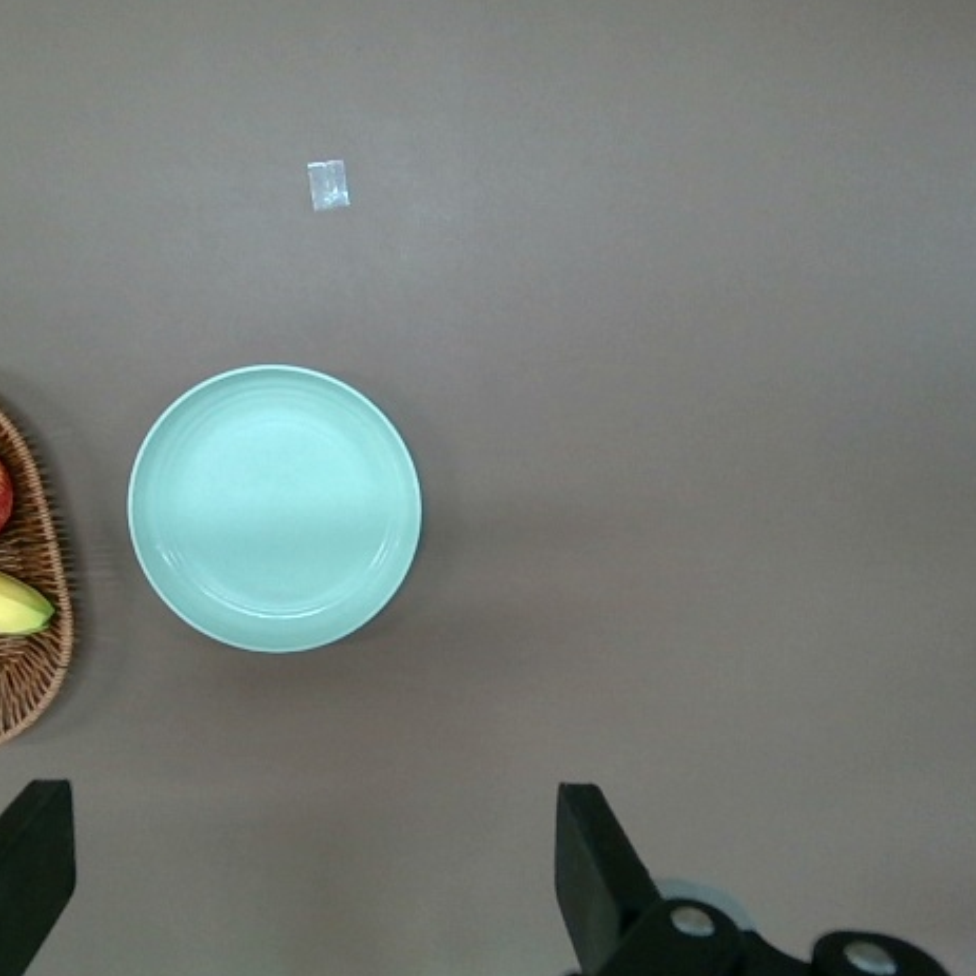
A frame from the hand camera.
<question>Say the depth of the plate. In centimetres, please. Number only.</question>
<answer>57.2</answer>
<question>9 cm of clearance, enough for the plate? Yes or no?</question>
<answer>No.</answer>
